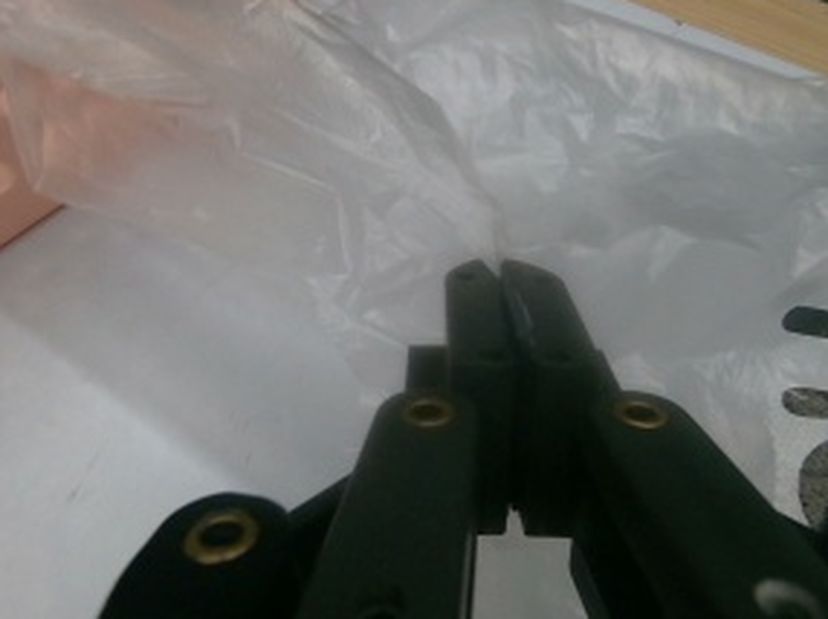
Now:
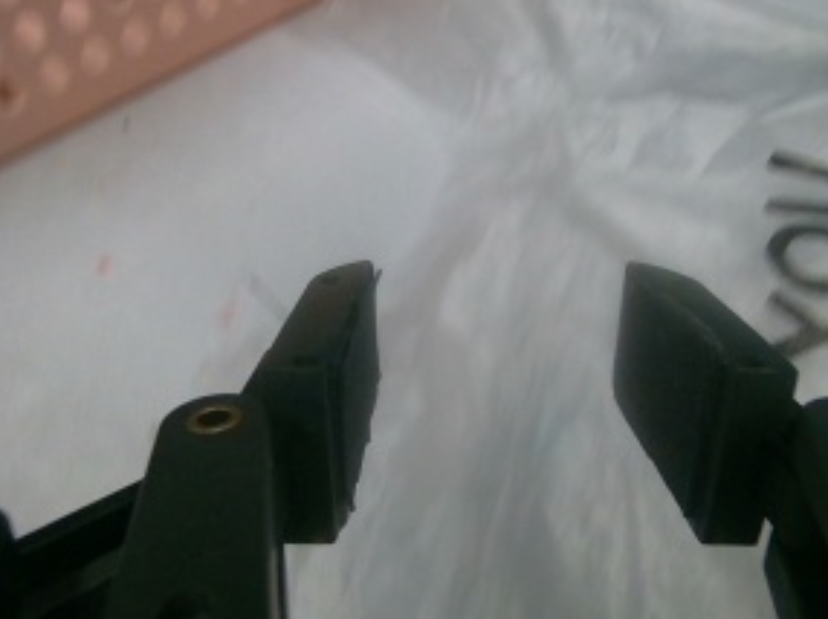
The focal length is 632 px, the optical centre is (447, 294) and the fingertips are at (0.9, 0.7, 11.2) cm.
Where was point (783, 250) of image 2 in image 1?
[827, 486]
